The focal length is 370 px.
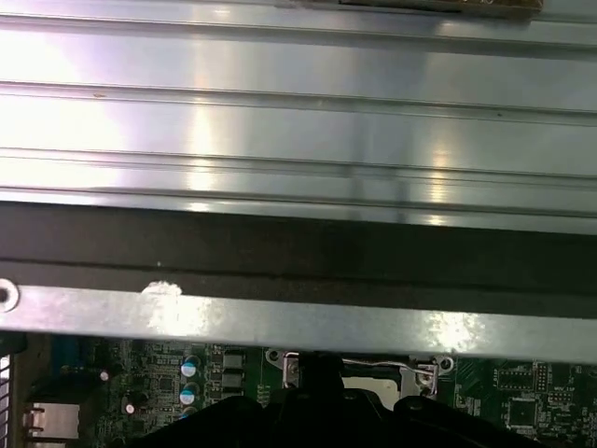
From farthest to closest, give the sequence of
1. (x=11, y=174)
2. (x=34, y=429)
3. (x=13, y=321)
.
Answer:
(x=11, y=174)
(x=34, y=429)
(x=13, y=321)

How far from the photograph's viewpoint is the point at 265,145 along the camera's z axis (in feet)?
0.741

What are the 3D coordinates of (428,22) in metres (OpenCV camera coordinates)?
(0.077, -0.122, 0.216)

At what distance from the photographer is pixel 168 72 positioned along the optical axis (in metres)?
0.216

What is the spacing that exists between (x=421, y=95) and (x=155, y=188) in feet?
0.564

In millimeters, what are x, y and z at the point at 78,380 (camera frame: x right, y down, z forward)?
(-117, 81, 195)

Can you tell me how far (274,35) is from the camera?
0.702 ft

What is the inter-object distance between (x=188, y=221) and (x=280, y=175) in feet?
0.563

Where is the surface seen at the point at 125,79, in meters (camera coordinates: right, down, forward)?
(-0.102, -0.087, 0.215)

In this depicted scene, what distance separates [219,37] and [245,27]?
1.6cm

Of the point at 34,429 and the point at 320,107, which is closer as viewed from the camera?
the point at 34,429

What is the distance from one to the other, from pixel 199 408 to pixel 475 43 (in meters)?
0.266

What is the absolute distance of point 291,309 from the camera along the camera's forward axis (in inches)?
2.21

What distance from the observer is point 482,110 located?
0.739 ft

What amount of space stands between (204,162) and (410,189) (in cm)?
12.9

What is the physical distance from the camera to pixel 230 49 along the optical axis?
21.5 cm

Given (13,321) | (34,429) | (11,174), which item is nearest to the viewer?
(13,321)

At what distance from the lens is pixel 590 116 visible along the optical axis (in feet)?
0.739

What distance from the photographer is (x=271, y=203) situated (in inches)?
9.03

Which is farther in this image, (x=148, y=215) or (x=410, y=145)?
(x=410, y=145)

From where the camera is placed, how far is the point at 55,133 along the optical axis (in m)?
0.216

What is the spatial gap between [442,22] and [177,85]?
161 millimetres

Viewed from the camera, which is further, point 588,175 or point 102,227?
point 588,175
